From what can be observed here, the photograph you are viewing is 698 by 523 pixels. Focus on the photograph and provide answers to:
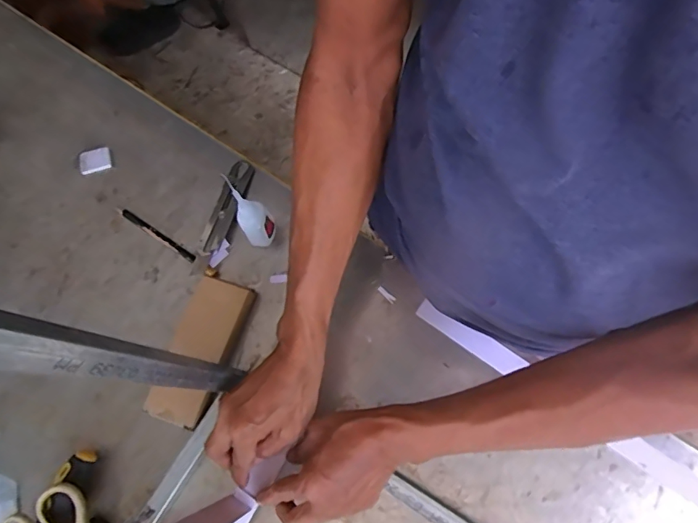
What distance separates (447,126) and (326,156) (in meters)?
0.111

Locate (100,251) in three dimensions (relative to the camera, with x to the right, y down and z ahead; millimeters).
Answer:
(-300, -12, 590)

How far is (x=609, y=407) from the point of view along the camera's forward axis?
0.305m

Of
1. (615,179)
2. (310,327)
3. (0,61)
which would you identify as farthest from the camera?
(0,61)

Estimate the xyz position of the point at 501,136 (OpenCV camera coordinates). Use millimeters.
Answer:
(87, -71, 265)

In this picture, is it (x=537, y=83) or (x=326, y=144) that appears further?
(x=326, y=144)

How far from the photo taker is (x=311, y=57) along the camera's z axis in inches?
14.15

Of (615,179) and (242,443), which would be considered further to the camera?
(242,443)

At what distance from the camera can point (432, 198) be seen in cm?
33.0

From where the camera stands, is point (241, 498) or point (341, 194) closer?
point (341, 194)

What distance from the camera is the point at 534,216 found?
281 mm

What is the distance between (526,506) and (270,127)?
4.209 feet

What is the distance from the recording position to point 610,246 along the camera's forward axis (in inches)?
10.74

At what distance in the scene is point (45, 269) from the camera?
586mm

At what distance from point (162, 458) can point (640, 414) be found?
0.452m

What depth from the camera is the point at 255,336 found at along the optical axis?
1.783 feet

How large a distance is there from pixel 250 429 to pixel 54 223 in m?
0.394

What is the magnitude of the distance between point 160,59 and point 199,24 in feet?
0.580

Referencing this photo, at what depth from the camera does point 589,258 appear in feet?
0.913

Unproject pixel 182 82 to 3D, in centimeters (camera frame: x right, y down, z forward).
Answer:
(-54.1, -58.5, 157.2)

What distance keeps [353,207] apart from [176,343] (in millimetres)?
253

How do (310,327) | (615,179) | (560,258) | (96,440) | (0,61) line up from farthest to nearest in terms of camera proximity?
(0,61)
(96,440)
(310,327)
(560,258)
(615,179)

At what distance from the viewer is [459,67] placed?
0.254 m
